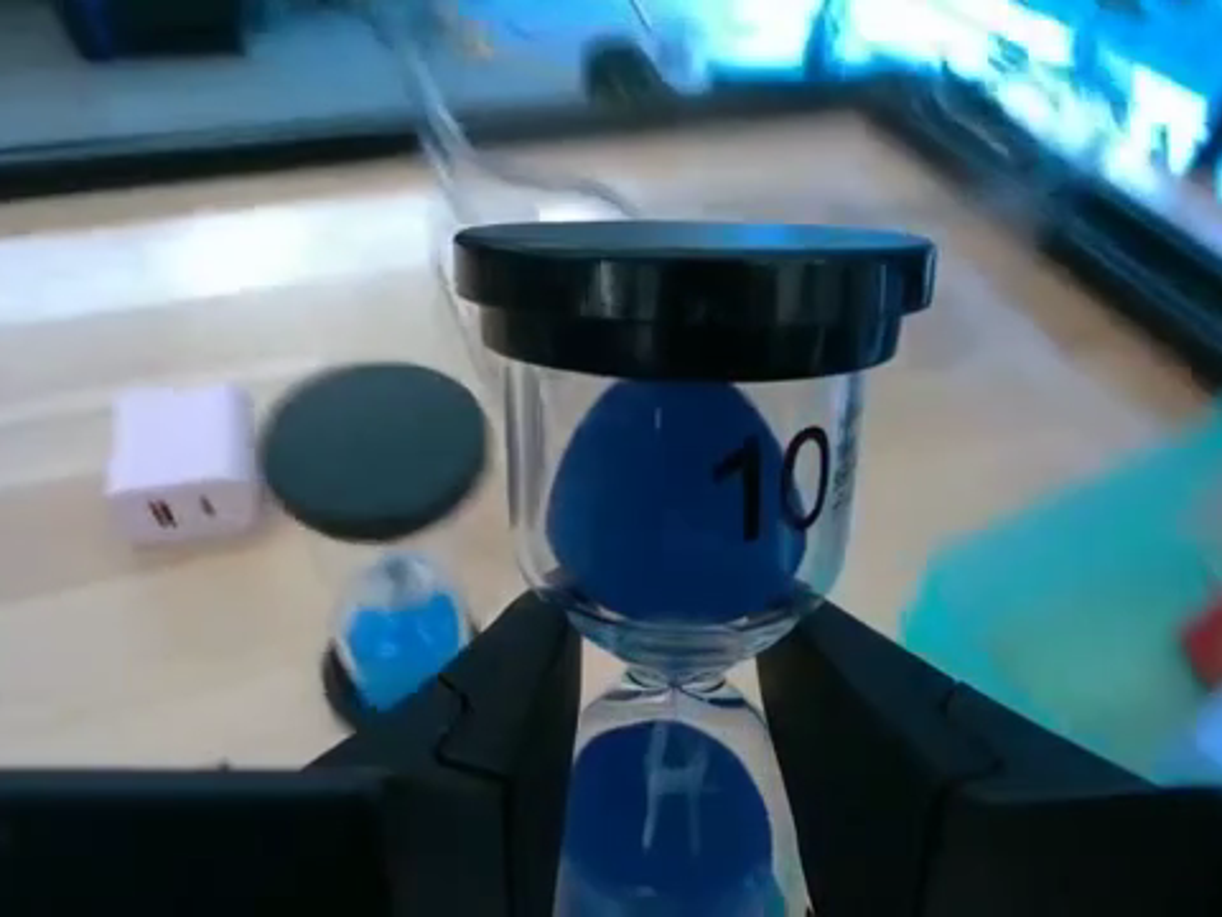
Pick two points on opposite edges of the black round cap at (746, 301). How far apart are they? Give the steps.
Real size: about 4.1 cm
Endpoints: (474, 301), (927, 301)
Size in the image = 927 - 474 = 453 px
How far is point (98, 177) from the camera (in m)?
0.398
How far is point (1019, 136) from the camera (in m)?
0.491
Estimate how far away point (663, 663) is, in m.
0.084
